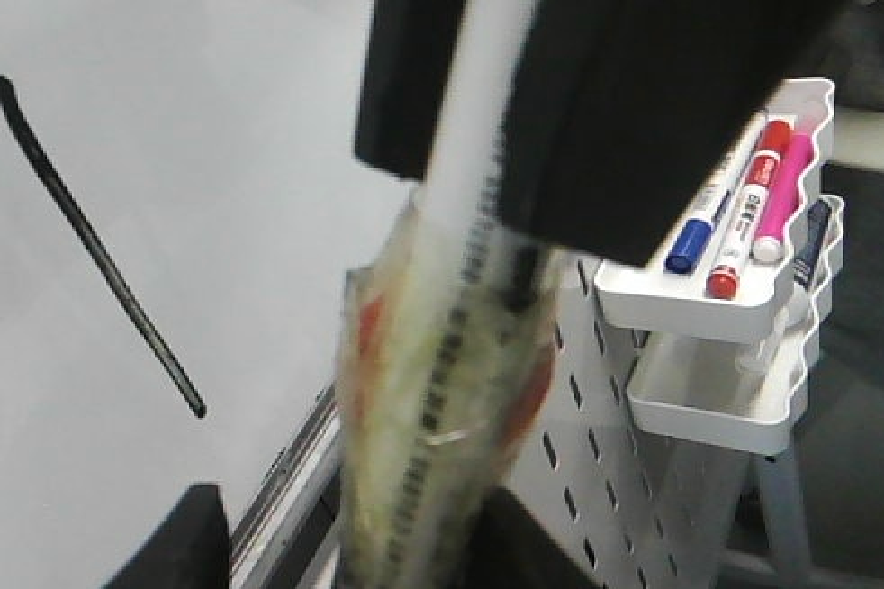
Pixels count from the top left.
the taped white marker pen at (x=429, y=442) separation from fingertips (m): 0.026
